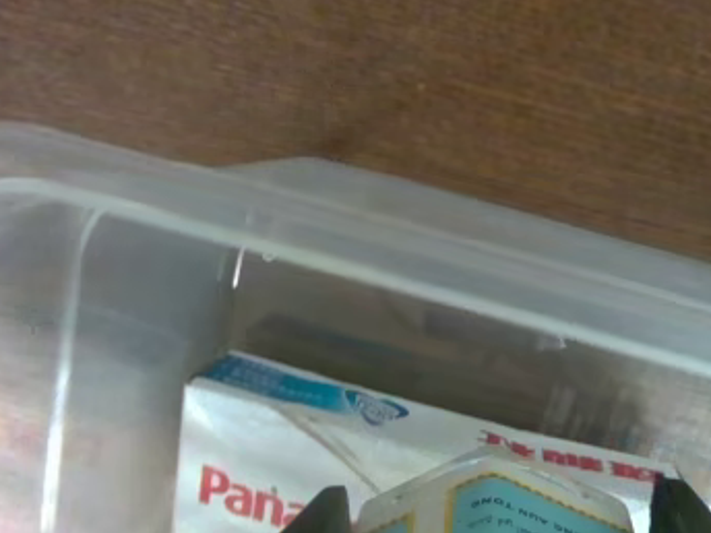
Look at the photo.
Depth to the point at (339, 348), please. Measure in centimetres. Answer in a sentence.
The camera is separated from the point at (339, 348) by 18.6 centimetres.
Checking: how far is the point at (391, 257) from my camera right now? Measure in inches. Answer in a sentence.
The z-distance from the camera to the point at (391, 257) is 3.1 inches.
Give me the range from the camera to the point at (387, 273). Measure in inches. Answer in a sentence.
In camera coordinates, the point at (387, 273) has a depth of 3.1 inches.
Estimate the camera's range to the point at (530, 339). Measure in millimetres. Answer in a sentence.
The distance from the camera to the point at (530, 339) is 172 millimetres.
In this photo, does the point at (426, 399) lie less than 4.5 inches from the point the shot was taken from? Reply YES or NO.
NO
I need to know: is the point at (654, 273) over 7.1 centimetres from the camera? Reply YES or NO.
YES
